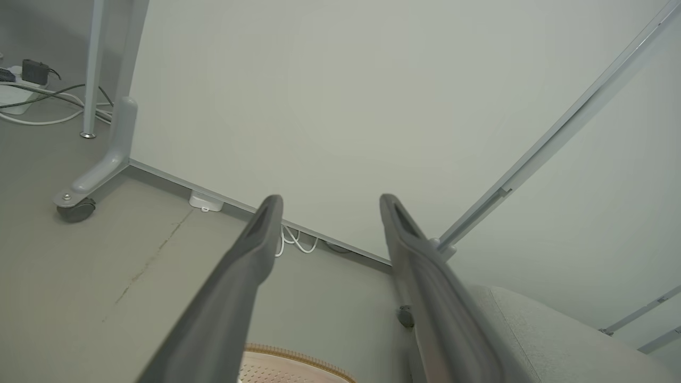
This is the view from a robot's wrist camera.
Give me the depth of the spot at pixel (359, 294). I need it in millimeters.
822 mm
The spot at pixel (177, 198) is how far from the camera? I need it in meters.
0.749 m
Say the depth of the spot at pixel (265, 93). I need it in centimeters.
60.0 cm
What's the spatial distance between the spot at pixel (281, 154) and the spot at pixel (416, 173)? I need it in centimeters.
37.6 cm
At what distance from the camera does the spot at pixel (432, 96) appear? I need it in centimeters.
62.0 cm
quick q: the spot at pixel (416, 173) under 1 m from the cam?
Yes
